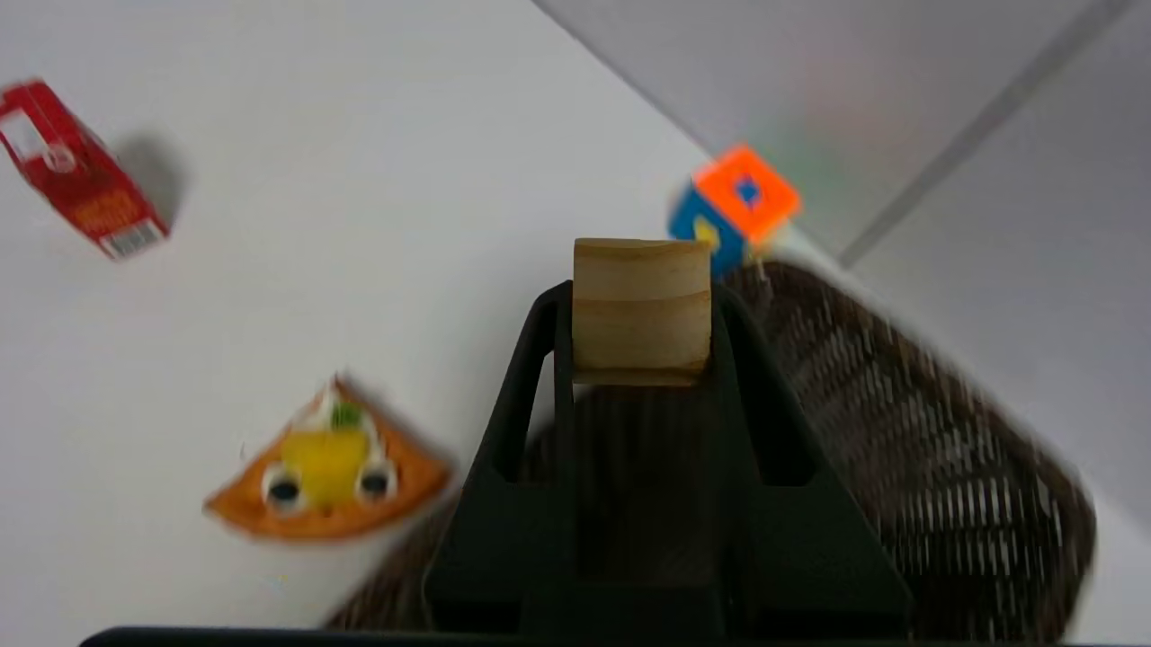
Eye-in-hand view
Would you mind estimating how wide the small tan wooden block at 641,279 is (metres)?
About 0.028 m, judging by the image.
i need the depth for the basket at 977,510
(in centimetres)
29.1 cm or so.
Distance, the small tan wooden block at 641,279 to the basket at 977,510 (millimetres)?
The distance is about 273 mm.
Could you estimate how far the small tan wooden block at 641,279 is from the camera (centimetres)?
Somewhere near 11.7 cm.
